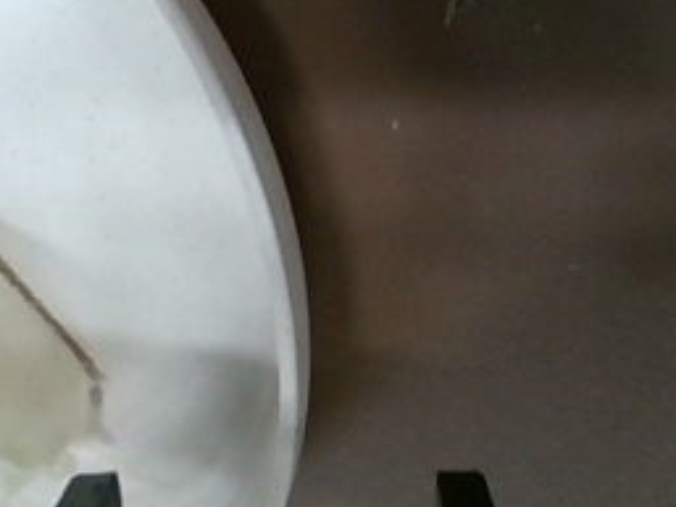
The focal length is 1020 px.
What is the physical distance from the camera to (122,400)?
0.239 m

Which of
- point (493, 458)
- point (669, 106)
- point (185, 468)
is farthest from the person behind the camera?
point (185, 468)

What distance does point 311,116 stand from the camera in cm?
18.4

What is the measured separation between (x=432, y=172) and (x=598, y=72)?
0.115 ft

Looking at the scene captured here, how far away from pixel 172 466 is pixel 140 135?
7.7 cm

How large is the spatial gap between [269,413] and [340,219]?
0.043 m

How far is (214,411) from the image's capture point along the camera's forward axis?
8.65 inches

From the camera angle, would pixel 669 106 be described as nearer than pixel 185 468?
Yes

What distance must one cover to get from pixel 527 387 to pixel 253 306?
0.182 feet

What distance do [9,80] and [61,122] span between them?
17 millimetres

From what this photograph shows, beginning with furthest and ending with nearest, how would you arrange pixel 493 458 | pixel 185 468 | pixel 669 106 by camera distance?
pixel 185 468 > pixel 493 458 > pixel 669 106

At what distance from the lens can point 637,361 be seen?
167mm

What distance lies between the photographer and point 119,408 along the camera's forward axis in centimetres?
24.1

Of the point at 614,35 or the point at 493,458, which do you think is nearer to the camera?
the point at 614,35

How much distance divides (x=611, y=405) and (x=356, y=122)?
6.5cm

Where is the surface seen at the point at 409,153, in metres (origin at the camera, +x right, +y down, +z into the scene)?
(0.012, -0.018, 0.176)

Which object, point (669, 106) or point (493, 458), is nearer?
point (669, 106)

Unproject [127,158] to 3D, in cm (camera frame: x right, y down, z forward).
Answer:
(-4.3, -2.0, 20.9)

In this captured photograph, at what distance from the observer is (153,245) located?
0.705 feet

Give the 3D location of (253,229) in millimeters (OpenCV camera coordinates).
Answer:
(-16, -5, 195)

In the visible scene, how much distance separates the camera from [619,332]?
167 millimetres

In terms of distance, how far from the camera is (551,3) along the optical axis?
5.97 inches

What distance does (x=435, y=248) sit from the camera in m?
0.180
